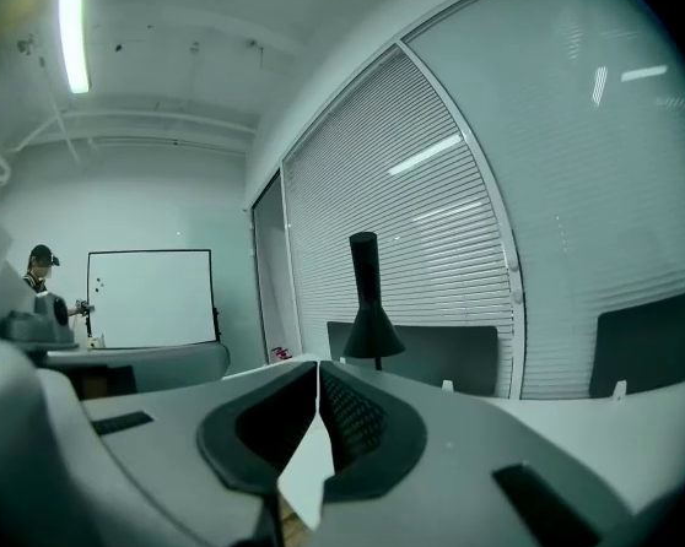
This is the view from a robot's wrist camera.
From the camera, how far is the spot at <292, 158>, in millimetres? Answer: 1327 mm.
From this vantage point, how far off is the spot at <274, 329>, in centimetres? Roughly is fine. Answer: 210 cm.
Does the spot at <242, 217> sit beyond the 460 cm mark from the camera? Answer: Nope.
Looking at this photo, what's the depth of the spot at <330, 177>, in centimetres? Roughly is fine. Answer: 101 cm.
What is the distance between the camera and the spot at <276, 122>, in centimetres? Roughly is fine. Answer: 148 cm.
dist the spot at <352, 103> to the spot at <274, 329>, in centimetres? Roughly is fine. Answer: 226 cm.
